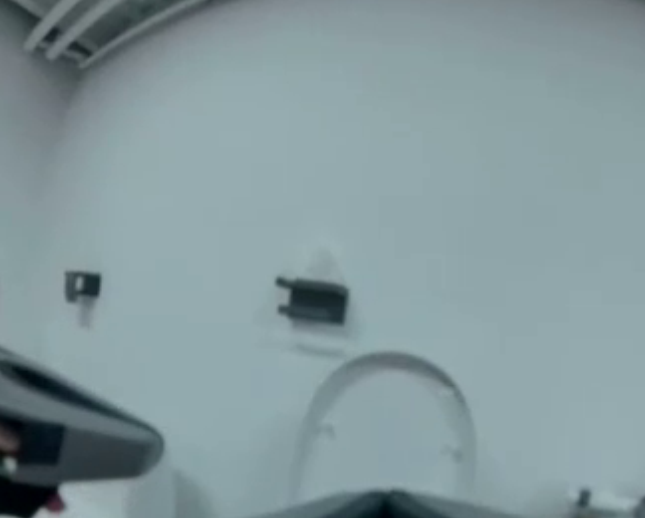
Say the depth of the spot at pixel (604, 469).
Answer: 16.3 in
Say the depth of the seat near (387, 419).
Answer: 19.7 in
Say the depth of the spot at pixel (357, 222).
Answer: 32.5 in
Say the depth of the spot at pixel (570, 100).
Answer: 27.2 in
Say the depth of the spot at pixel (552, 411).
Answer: 20.4 in
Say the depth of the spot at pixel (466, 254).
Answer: 27.5 in
